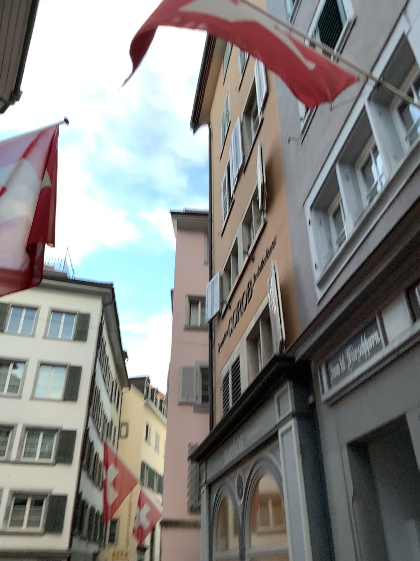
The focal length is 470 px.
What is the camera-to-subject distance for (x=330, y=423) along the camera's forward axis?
15.0ft

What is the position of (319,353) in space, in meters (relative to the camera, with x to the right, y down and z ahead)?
(1.13, 0.79, 4.75)

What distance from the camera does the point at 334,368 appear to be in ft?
15.0

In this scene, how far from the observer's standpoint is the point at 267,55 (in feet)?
6.95

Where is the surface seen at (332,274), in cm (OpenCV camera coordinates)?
(123, -1, 466)

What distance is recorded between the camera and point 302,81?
2.13 metres

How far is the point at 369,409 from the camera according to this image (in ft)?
13.2

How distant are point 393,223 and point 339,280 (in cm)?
92

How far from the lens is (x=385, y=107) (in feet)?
14.0

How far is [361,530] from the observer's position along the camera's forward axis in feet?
13.2

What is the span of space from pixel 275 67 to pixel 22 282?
232cm

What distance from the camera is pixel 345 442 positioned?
171 inches

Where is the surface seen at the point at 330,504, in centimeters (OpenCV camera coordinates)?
(114, 215, 438)

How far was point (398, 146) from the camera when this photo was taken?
4.07m

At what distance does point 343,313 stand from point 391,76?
2.20 meters
